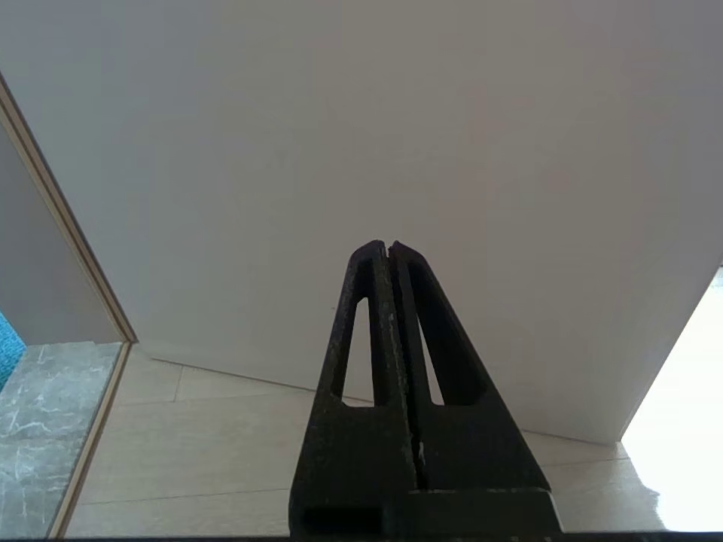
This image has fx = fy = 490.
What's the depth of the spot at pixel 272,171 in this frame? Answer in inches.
25.6
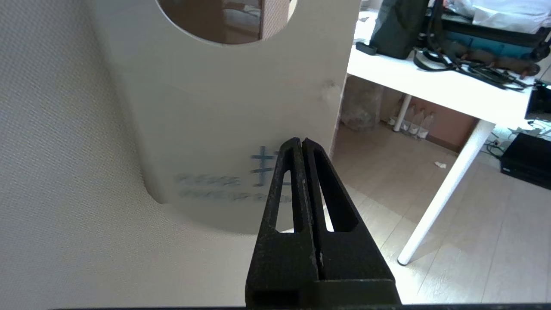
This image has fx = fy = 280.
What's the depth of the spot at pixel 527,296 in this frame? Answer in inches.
43.5
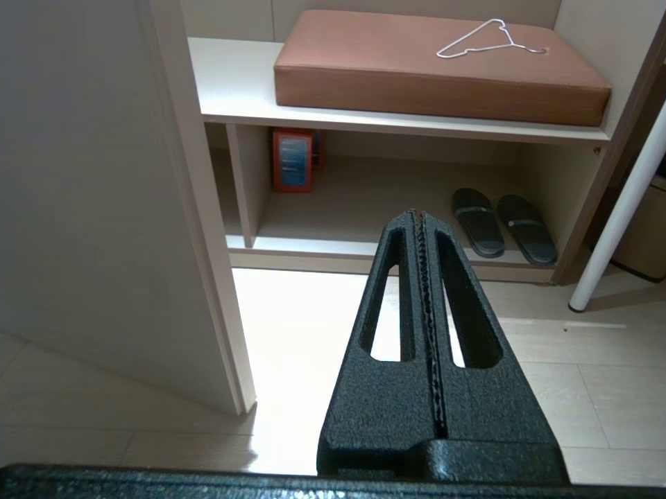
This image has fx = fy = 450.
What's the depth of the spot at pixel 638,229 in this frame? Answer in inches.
42.4
